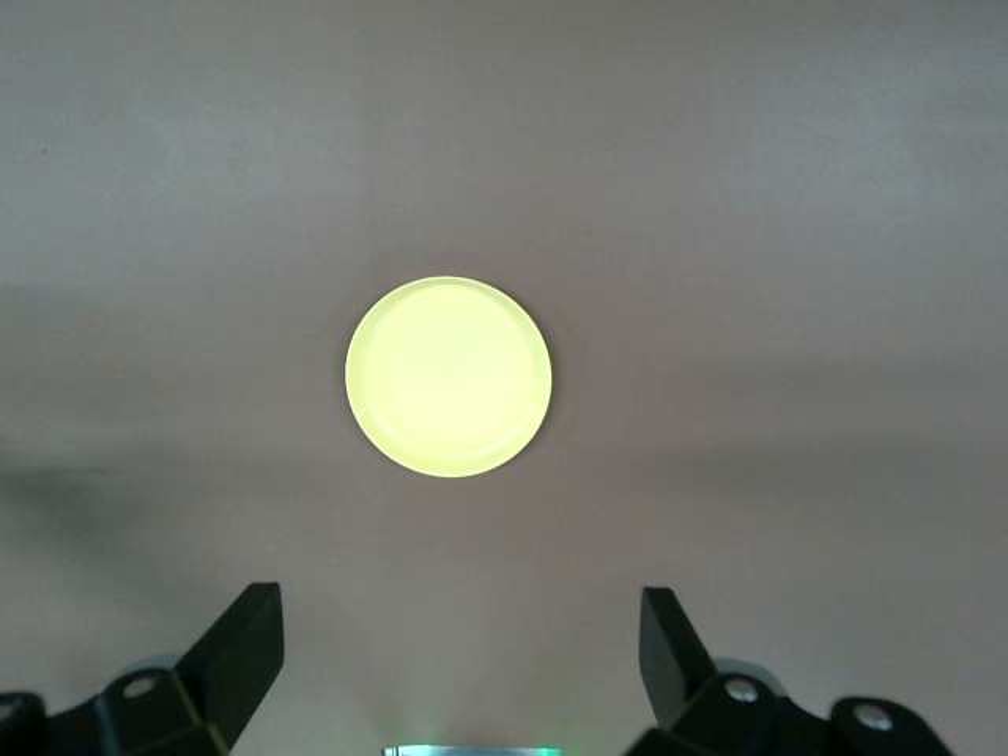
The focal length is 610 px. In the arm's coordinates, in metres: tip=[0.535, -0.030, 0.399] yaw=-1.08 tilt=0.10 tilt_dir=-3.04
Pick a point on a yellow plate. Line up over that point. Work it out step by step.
Yellow plate: pixel (448, 375)
Spot straight below the gripper: (508, 354)
Offset right in the picture ~ -0.056 m
Offset up in the picture ~ -0.020 m
Picture right, in the arm's axes = (cos(yaw), sin(yaw)) = (cos(-1.08), sin(-1.08)) = (0.471, -0.882)
Picture up, in the arm's axes = (-sin(yaw), cos(yaw)) = (0.882, 0.471)
Move = offset right * picture right + offset up * picture up = -0.056 * (0.471, -0.882) + (-0.020) * (0.882, 0.471) = (-0.044, 0.040) m
Target = tip + move = (0.535, -0.030) + (-0.044, 0.040) = (0.491, 0.010) m
Length of the move = sqrt((-0.044)**2 + 0.040**2) = 0.059 m
Lined up to begin with (within 0.02 m)? 0.059 >= 0.02, so no
